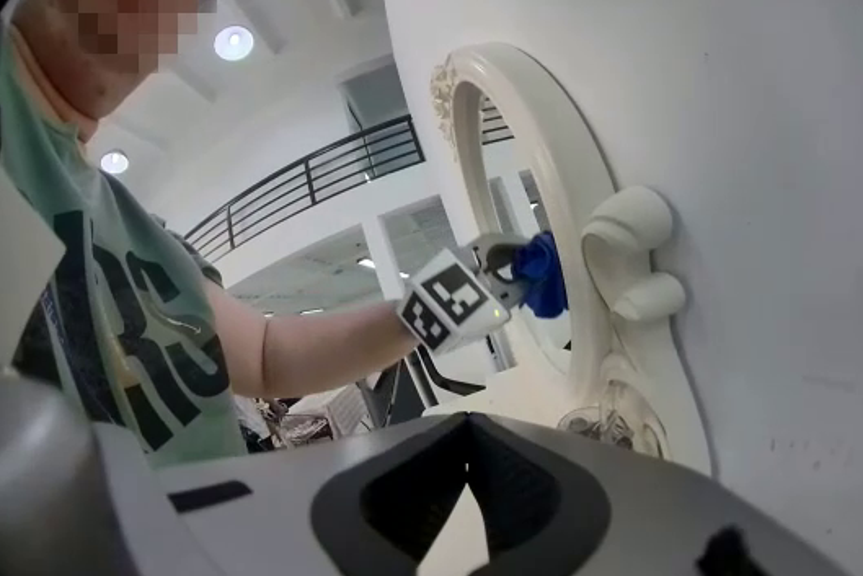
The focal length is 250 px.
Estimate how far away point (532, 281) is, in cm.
29.1
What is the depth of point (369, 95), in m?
3.112
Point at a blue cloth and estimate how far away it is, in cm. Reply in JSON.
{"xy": [537, 263], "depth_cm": 28.6}
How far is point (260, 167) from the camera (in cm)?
296.2
